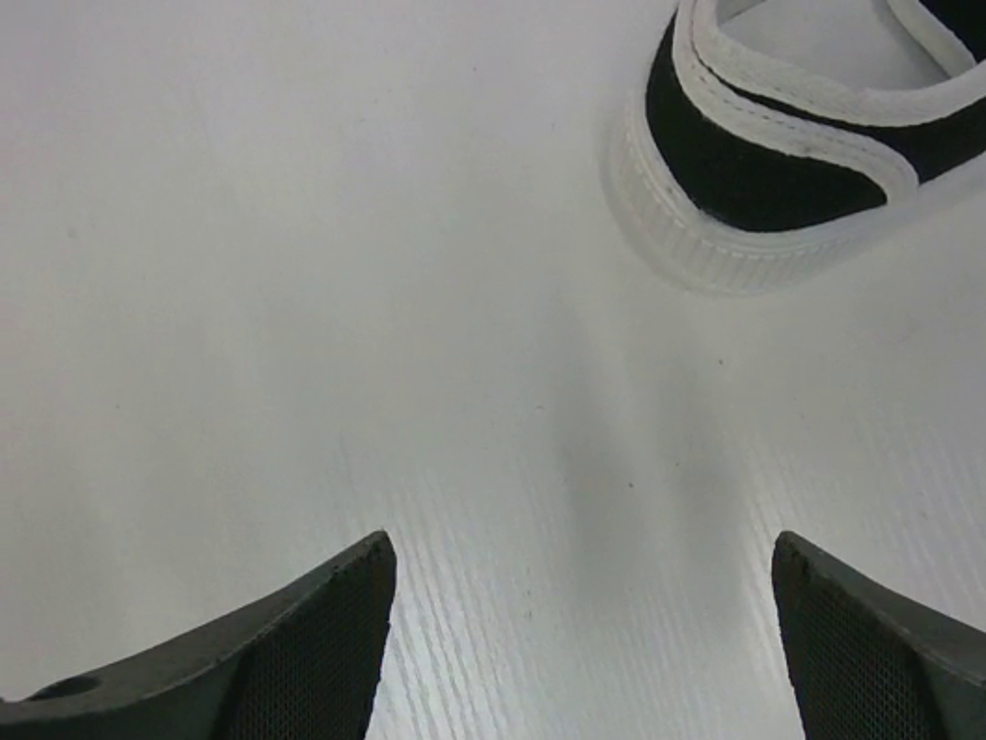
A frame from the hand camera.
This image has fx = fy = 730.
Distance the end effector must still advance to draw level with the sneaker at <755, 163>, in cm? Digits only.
7.5
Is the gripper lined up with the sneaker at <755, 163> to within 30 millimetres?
no
